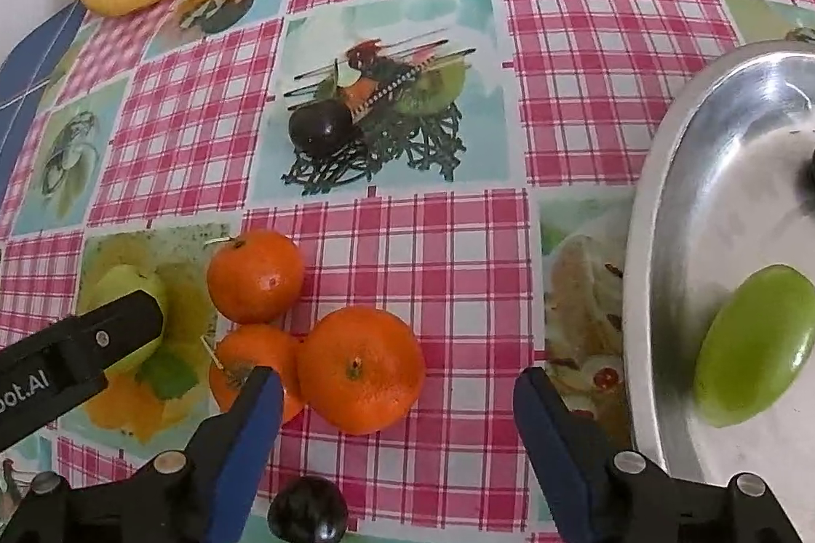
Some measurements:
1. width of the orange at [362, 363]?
0.037 m.
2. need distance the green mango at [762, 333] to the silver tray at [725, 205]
0.060 m.
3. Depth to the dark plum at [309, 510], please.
0.126 m.
